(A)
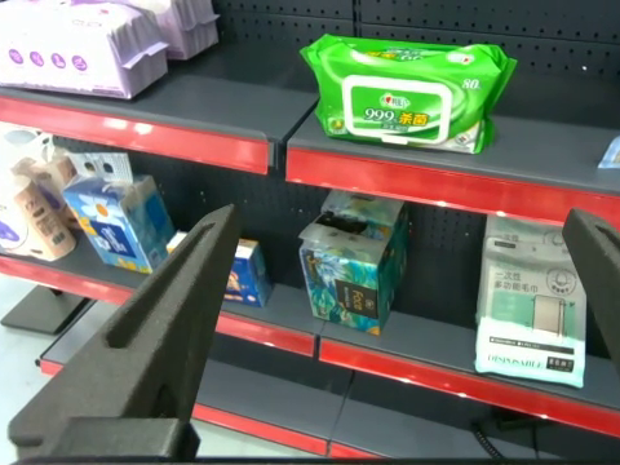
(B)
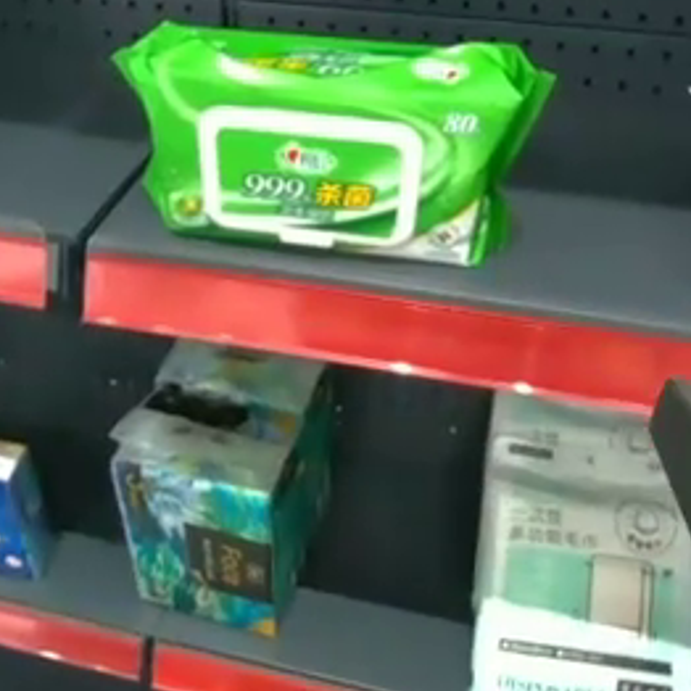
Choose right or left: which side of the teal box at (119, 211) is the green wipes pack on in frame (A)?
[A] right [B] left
A
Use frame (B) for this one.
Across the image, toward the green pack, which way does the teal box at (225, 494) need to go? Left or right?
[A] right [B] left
A
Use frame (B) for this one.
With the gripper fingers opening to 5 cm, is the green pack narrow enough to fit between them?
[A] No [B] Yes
A
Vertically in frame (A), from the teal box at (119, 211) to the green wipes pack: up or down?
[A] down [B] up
B
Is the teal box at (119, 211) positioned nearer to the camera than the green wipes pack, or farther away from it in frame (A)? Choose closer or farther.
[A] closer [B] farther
B
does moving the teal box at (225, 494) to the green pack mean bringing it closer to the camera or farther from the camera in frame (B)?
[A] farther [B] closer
B
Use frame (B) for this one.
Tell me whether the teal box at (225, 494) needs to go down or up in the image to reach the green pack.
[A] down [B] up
B
